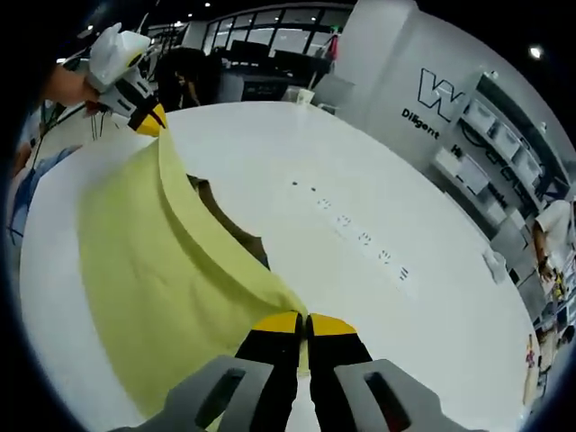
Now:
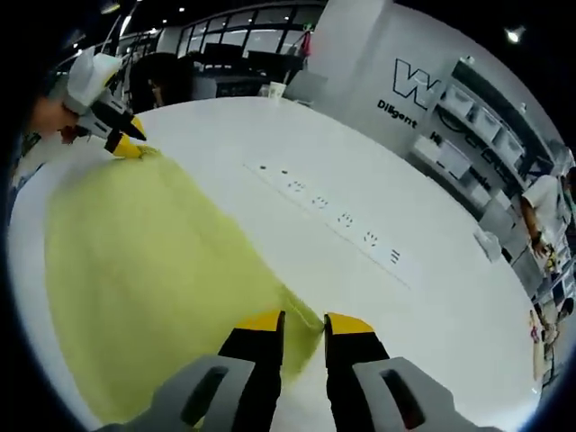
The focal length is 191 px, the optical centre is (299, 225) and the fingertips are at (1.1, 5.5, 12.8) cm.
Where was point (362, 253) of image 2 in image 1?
[374, 270]
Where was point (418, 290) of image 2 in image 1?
[420, 305]
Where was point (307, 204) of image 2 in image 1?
[332, 222]
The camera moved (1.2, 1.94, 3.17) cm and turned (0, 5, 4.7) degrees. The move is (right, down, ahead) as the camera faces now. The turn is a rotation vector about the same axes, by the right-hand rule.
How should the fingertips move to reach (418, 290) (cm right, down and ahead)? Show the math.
Match in image 1: (420, 305)
Lens distortion: too large to triangulate
Depth by eye: about 20.2 cm
Right of the camera: about 15.4 cm
Down from the camera: about 8.4 cm
Offset = (right, down, depth) - fingertips = (15.4, 8.4, 20.2) - (1.1, 5.5, 12.8) = (14.3, 2.9, 7.4) cm
Between the fingers? no
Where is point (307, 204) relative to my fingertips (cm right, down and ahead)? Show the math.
Match in image 1: (332, 222)
Lens distortion: small
With the camera's turn undone = (332, 222) rotated by (0, -5, -4.7) degrees = (315, 220)
Disparity in y = 220 - 204 = 16 px
Pixels from centre = 220 - 225 = -5 px
Depth = (focal length * move down - pixels from centre * move ahead) / disparity = (191 * 1.94 - (-5) * 3.17) / 16 = (370.54 - (-15.85)) / 16 = 386.39 / 16 = 24.1 cm
Right of the camera = (x - centre x) * depth / focal length = (307 - 299) * 24.1 / 191 = 1.0 cm
Down from the camera = (y - centre y) * depth / focal length = (204 - 225) * 24.1 / 191 = -2.6 cm
Offset = (right, down, depth) - fingertips = (1.0, -2.6, 24.1) - (1.1, 5.5, 12.8) = (-0.1, -8.1, 11.3) cm
Between the fingers? no
